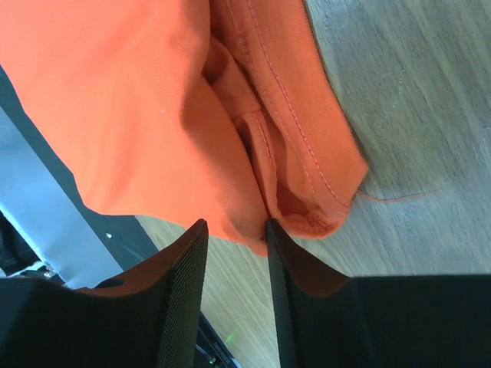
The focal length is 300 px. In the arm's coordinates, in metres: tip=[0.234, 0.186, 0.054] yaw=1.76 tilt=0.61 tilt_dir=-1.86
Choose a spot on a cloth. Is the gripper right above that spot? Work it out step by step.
Cloth: pixel (185, 110)
Spot straight below the gripper: (242, 218)
Offset right in the image: about -0.031 m
Offset up in the image: about 0.051 m
Image right, in the arm's axes = (cos(yaw), sin(yaw)) = (cos(1.76), sin(1.76)) = (-0.188, 0.982)
Image up, in the arm's axes = (-sin(yaw), cos(yaw)) = (-0.982, -0.188)
Move = offset right * image right + offset up * image up = -0.031 * (-0.188, 0.982) + 0.051 * (-0.982, -0.188) = (-0.044, -0.040) m
Goal = tip + move = (0.234, 0.186) + (-0.044, -0.040) = (0.190, 0.146) m
Distance to move = sqrt((-0.044)^2 + (-0.040)^2) = 0.059 m
Lined up (within 0.02 m)? 0.059 >= 0.02, so no
